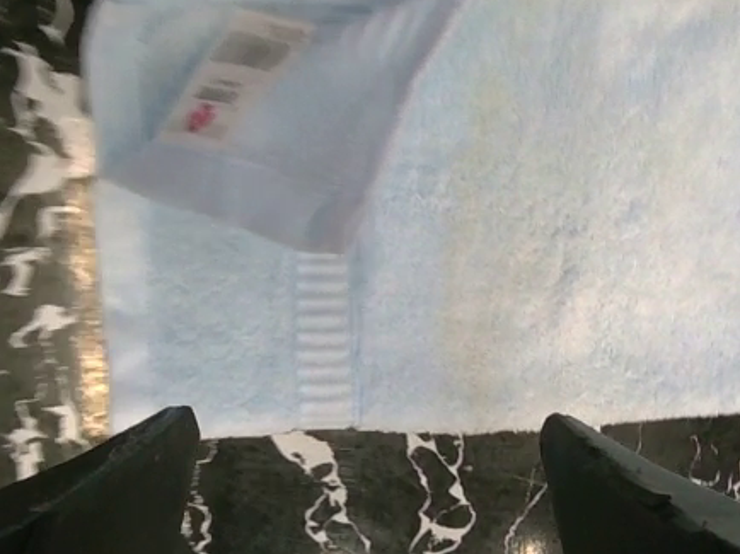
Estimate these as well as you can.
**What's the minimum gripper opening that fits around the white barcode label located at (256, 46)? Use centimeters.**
approx. 1.8 cm

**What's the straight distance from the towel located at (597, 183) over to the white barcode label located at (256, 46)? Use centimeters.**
approx. 12.9 cm

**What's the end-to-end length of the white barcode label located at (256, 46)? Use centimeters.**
approx. 4.8 cm

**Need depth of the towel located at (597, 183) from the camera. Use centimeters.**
approx. 24.3 cm

